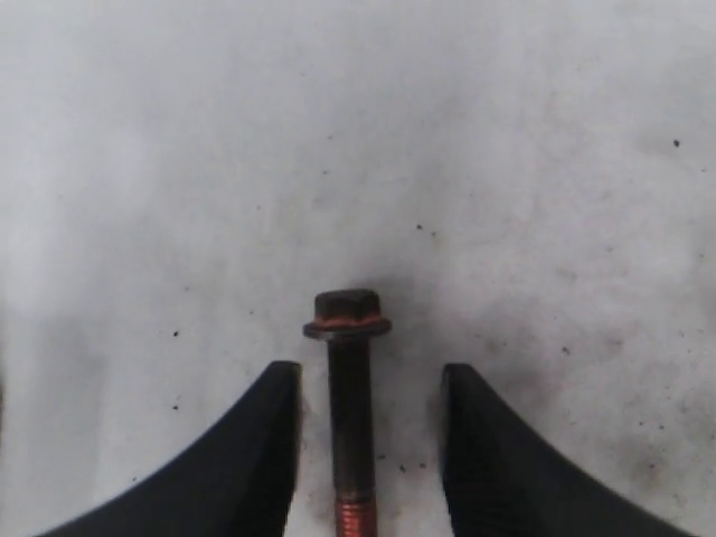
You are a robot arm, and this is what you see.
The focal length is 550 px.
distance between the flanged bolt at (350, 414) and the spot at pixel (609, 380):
6.0 cm
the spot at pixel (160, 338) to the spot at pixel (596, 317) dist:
10.8 cm
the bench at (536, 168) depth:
13.3 cm
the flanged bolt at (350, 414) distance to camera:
12.4 cm
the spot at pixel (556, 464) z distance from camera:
7.7 cm
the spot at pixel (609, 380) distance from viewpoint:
12.8 cm
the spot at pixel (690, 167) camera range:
12.9 cm
